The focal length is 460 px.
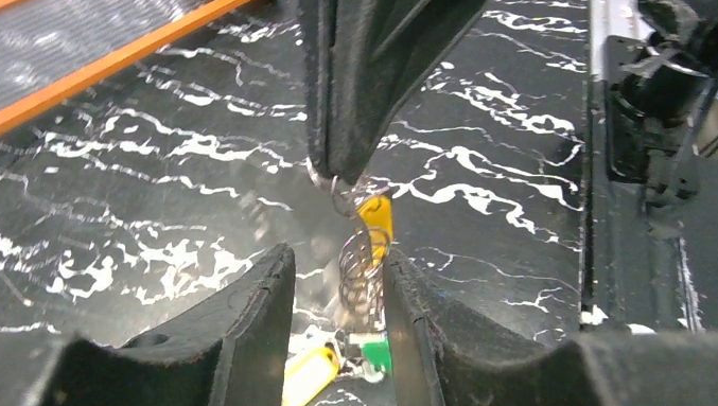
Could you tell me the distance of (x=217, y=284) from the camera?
30.8 centimetres

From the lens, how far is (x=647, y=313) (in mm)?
317

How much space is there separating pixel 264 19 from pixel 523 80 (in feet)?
0.905

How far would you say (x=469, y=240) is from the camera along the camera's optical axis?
34.0 cm

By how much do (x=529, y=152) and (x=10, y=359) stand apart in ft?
1.326

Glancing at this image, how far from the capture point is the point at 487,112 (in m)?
0.420

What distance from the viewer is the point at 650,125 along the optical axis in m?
0.404

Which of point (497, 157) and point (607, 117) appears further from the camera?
point (607, 117)

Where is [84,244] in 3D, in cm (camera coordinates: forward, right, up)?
(32.0, -19.7, -3.0)

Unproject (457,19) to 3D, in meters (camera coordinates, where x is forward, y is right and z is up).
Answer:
(0.150, 0.032, 0.060)

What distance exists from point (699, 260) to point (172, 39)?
482 millimetres

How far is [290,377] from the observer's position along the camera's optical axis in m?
0.275

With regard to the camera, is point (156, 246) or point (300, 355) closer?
point (300, 355)

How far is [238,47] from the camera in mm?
459

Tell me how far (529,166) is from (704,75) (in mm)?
146

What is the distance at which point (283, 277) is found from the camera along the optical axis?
11.7 centimetres

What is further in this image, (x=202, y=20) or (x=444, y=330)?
(x=202, y=20)
